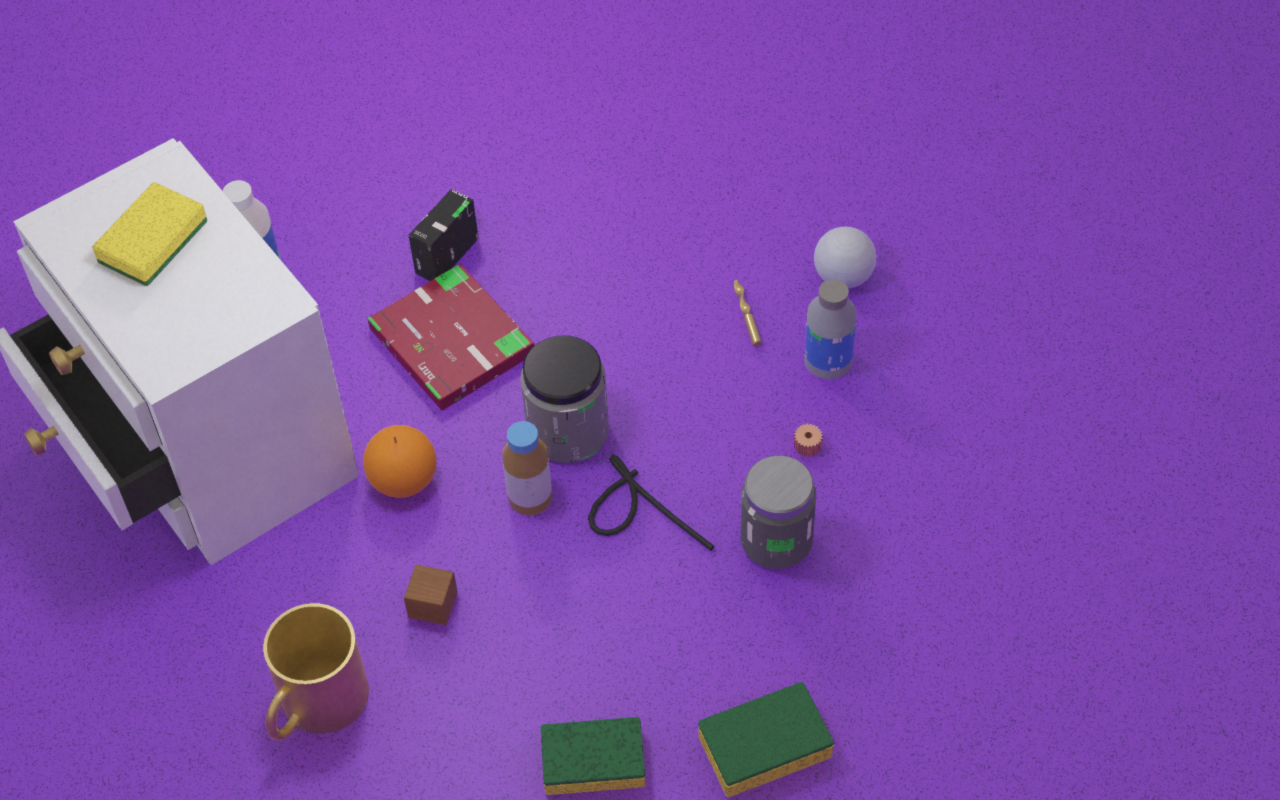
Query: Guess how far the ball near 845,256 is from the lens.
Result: Approximately 223 cm.
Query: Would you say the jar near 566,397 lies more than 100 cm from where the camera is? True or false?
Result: true
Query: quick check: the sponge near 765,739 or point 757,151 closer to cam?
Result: I'd say the sponge near 765,739.
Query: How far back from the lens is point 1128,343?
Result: It's roughly 223 cm from the lens.
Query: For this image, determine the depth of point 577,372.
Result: Roughly 208 cm.
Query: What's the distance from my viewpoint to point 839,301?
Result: It's roughly 212 cm from the lens.
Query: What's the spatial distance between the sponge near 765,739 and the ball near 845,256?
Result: It comes to 56 cm.
